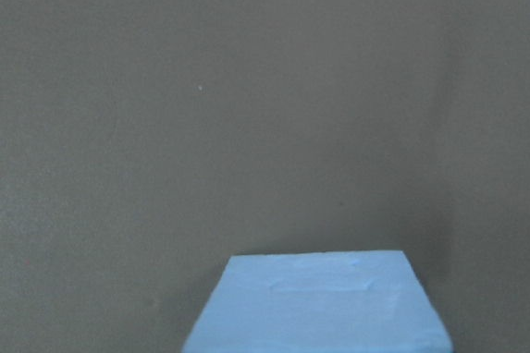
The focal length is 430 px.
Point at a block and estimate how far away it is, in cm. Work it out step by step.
Pixel: (339, 301)
Opposite edges: (208, 301), (428, 301)
Apparent size = 428 - 208 = 220 px
Real size: about 6.0 cm
Depth = focal length * real size / apparent size = 430 * 6.0 / 220 = 11.7 cm
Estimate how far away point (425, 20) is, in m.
0.147
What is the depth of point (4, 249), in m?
0.165
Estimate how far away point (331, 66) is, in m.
0.151
